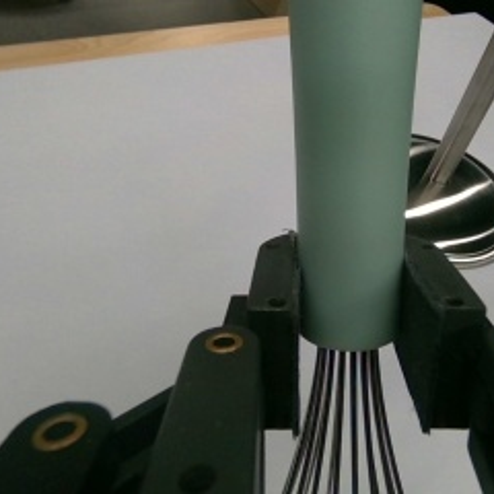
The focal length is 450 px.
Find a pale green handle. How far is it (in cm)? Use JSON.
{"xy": [355, 36], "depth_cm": 7.3}
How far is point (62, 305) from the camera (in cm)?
25.0
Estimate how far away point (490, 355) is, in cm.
6.8
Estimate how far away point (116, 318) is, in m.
0.251
